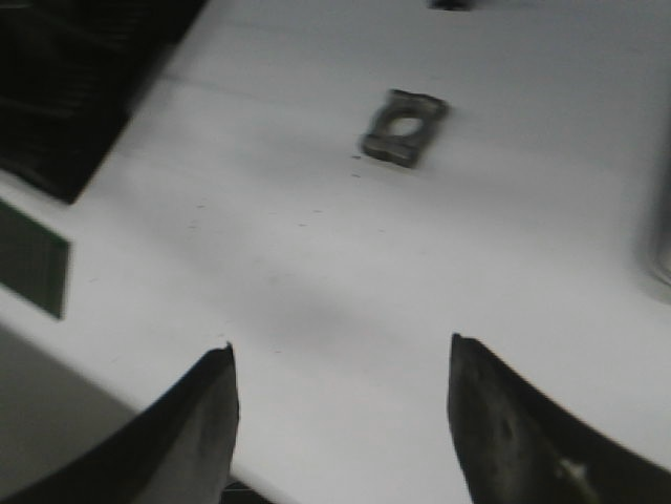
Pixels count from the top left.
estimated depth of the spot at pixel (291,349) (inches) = 12.1
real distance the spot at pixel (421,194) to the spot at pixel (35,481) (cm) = 29.6
